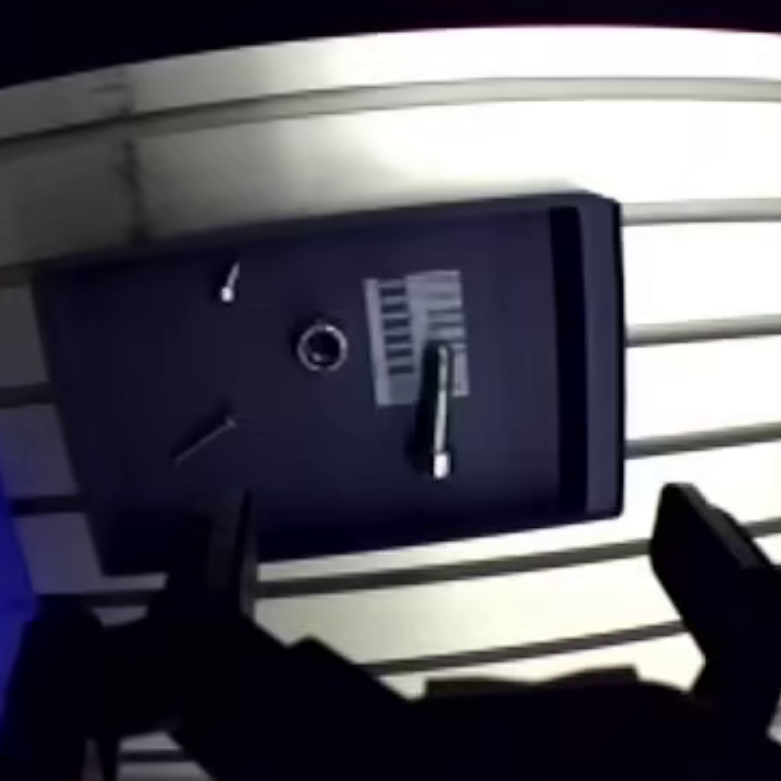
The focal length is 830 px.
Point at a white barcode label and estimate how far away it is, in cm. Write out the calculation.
Position in the image: (410, 326)
Endpoints: (368, 342), (465, 333)
Size in pixels = sqrt((465 - 368)^2 + (342 - 333)^2) = 97 px
True size ≈ 3.7 cm
Depth = focal length * true size / size in pixels = 830 * 3.7 / 97 = 31.7 cm
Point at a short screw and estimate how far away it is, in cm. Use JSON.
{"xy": [231, 277], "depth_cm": 29.8}
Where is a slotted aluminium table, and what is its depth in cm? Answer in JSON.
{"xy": [738, 281], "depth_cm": 30.8}
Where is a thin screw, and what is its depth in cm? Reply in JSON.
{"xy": [208, 436], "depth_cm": 32.1}
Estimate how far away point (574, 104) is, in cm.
28.5
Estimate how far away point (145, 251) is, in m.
0.277
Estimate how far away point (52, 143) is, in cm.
29.5
